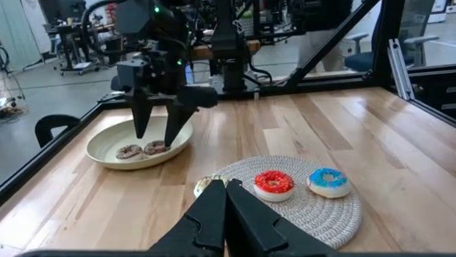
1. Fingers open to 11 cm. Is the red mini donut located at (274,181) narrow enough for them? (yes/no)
yes
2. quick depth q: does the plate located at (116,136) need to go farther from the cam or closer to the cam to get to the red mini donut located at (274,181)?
closer
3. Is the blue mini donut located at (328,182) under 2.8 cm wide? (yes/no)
no
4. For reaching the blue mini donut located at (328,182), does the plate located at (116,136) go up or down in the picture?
down
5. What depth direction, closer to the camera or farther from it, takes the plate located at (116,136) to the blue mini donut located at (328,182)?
closer
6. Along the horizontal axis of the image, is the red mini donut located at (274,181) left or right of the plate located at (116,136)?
right
